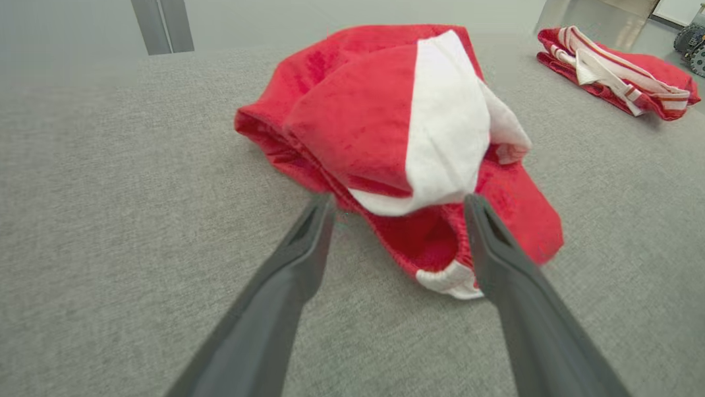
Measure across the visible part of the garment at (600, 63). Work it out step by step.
True size: about 19.0 cm
Endpoints: (539, 33), (687, 107)
Size in pixels = sqrt((687 - 539)^2 + (107 - 33)^2) = 165 px
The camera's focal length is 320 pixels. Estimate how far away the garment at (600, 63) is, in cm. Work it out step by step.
Distance from the camera = focal length * true size / size in pixels = 320 * 19.0 / 165 = 36.8 cm
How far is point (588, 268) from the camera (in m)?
0.183
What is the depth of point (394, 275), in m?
0.155
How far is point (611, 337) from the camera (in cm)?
15.8
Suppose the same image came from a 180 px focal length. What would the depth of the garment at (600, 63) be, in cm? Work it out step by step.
Distance from the camera = focal length * true size / size in pixels = 180 * 19.0 / 165 = 20.7 cm
